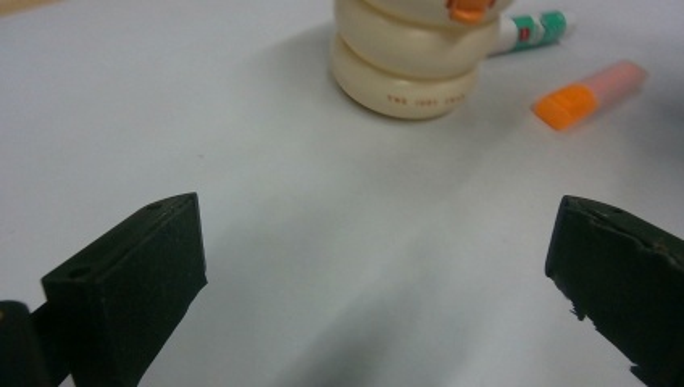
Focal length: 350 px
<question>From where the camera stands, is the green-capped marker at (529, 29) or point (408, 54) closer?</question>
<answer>Point (408, 54).</answer>
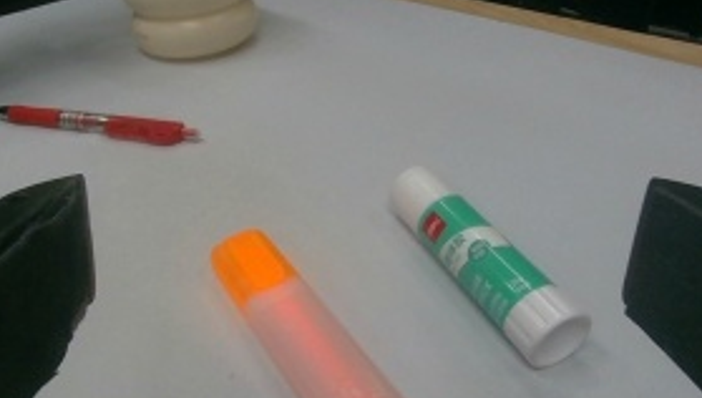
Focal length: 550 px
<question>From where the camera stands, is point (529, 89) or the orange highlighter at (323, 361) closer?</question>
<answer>The orange highlighter at (323, 361).</answer>
